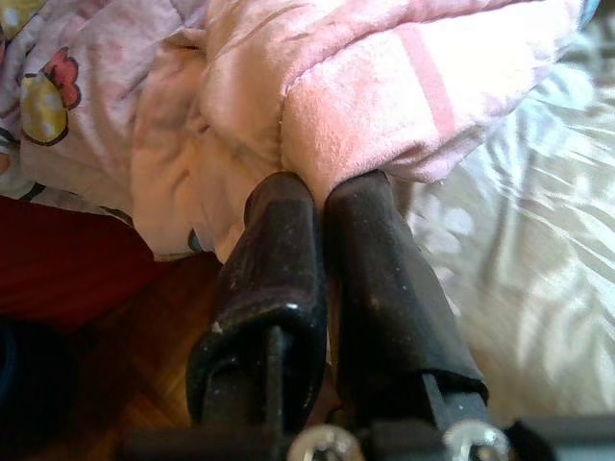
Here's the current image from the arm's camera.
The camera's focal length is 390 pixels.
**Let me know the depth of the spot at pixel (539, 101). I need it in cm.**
around 32.1 centimeters

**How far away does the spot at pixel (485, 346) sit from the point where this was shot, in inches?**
around 11.1 inches

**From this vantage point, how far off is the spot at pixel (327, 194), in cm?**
around 7.1 centimeters

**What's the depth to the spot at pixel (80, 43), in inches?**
around 12.3 inches

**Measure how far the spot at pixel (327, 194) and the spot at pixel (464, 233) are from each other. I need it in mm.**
around 252 millimeters

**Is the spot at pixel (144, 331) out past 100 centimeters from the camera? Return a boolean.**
false

